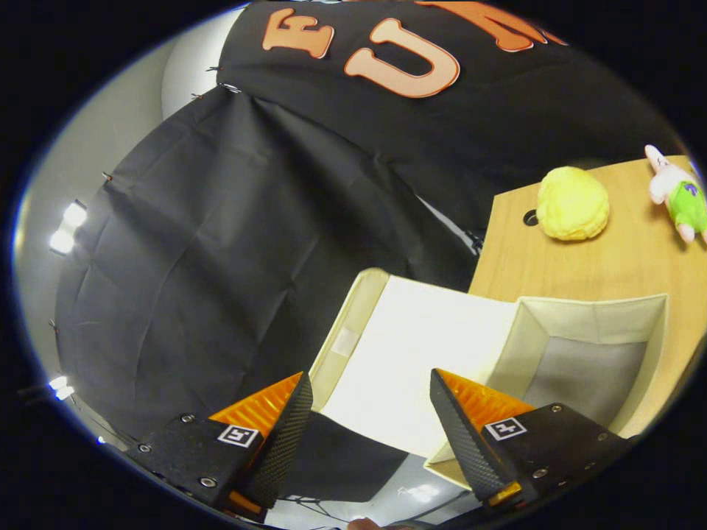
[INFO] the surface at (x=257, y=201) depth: 0.749m
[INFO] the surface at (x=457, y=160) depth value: 0.722m
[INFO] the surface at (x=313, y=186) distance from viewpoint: 0.825m
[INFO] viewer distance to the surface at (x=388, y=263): 0.906m
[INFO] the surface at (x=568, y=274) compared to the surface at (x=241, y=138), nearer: the surface at (x=568, y=274)
